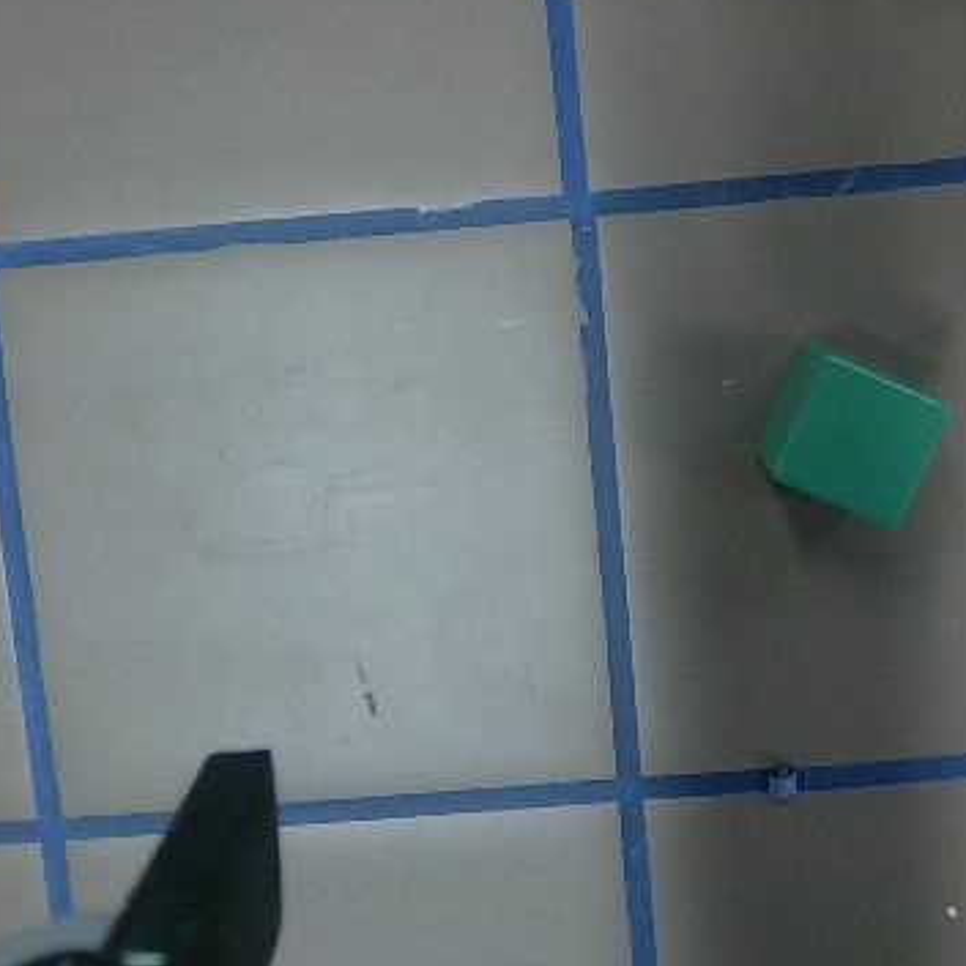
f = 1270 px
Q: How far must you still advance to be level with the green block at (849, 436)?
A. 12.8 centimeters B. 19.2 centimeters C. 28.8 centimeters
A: C
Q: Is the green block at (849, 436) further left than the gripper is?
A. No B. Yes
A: A
